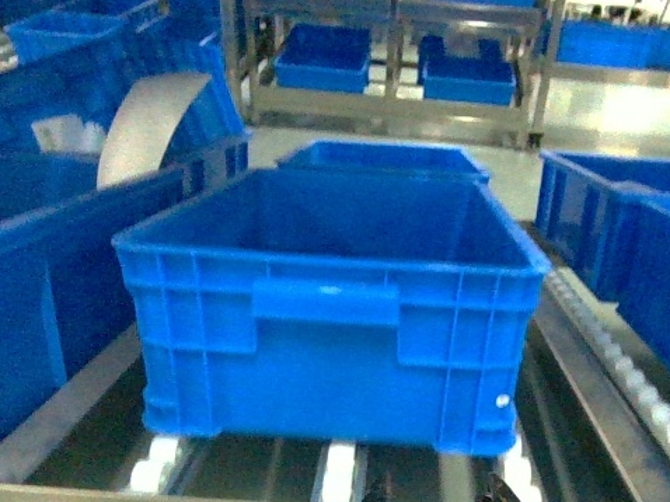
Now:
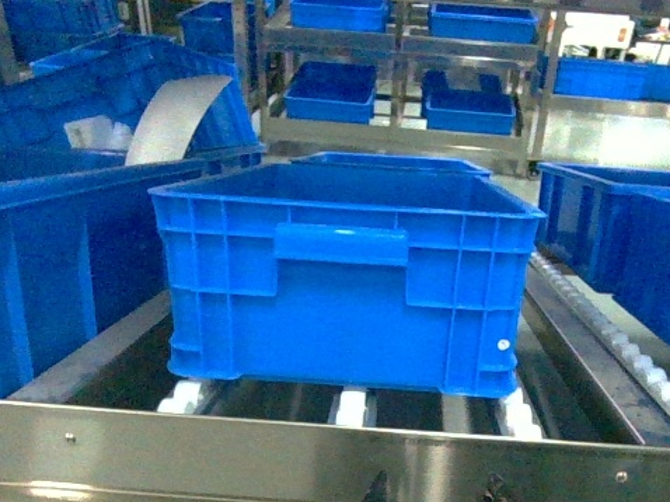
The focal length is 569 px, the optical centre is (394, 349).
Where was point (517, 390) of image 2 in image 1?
[516, 442]
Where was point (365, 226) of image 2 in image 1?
[352, 281]
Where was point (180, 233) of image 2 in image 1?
[148, 288]
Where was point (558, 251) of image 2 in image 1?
[561, 248]
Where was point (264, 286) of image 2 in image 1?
[242, 344]
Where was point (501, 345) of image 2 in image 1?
[499, 402]
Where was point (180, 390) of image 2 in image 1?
[156, 448]
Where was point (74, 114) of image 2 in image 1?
[42, 112]
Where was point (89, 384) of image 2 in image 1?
[55, 451]
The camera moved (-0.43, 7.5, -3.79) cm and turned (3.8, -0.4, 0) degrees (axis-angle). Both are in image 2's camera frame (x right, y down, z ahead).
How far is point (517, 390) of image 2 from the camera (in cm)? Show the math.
Match in image 1: (516, 442)
Lens distortion: small
Corrected for the turn = (516, 442) rotated by (-3.8, 0.4, 0) degrees = (522, 481)
Disparity in y = 481 - 390 = 91 px
Pixels from centre = 481 - 349 = 132 px
Depth = (focal length × move down - pixels from centre × move ahead) / disparity = (569 × 7.5 - 132 × (-3.79)) / 91 = (4267.5 - (-500.28)) / 91 = 4767.78 / 91 = 52.4 cm
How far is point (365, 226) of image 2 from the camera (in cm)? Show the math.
Match in image 1: (352, 281)
Lens distortion: small
Corrected for the turn = (352, 281) rotated by (-3.8, 0.4, 0) degrees = (356, 319)
Disparity in y = 319 - 226 = 93 px
Pixels from centre = 319 - 349 = -30 px
Depth = (focal length × move down - pixels from centre × move ahead) / disparity = (569 × 7.5 - (-30) × (-3.79)) / 93 = (4267.5 - 113.7) / 93 = 4153.8 / 93 = 44.7 cm
